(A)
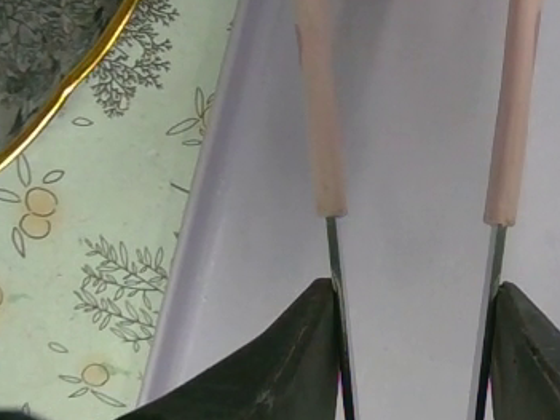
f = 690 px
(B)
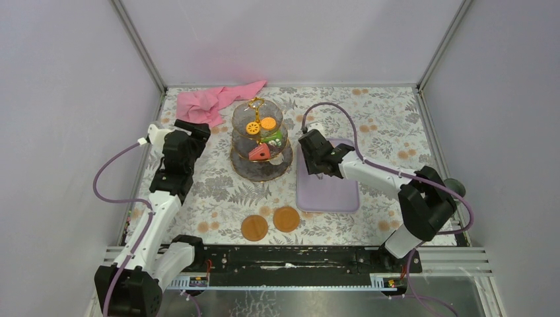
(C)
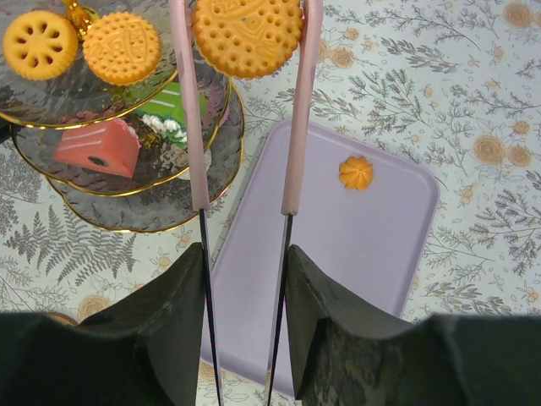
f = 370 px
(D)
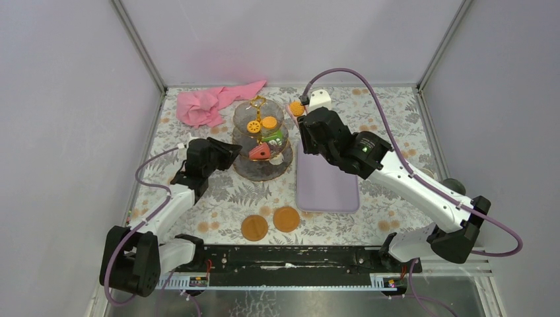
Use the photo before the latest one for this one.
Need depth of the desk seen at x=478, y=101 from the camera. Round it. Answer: 0.49 metres.
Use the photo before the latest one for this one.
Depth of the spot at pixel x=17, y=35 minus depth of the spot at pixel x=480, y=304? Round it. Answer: -0.24 metres.
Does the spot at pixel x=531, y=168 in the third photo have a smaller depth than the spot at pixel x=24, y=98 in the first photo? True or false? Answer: False.
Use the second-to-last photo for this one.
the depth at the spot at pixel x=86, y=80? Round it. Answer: 0.22 metres.
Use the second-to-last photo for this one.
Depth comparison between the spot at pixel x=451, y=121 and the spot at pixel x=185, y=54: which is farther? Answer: The spot at pixel x=451, y=121.
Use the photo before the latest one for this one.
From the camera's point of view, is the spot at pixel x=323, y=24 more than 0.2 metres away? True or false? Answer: True.
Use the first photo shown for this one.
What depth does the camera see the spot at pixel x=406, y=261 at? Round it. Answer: 0.22 metres.
